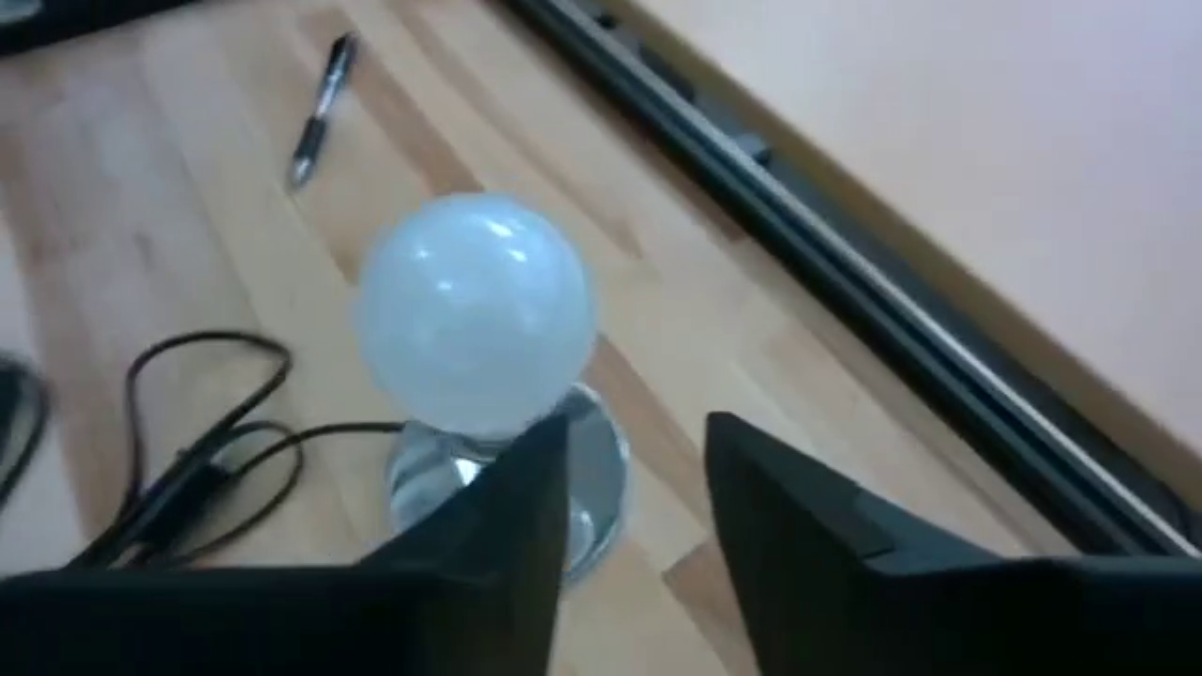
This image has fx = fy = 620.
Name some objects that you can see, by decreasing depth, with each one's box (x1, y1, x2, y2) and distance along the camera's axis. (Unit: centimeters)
- black pen: [287, 32, 357, 190], 35.4 cm
- black plastic object: [501, 0, 1183, 556], 25.3 cm
- black power cord: [0, 330, 404, 567], 22.2 cm
- white globe lamp: [355, 193, 627, 580], 12.7 cm

